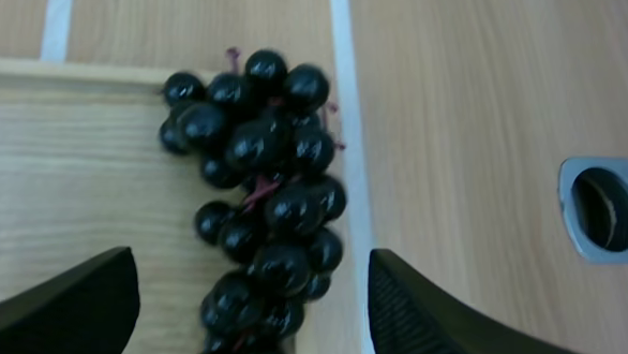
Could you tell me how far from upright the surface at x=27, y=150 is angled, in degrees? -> 90
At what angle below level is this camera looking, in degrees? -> 71
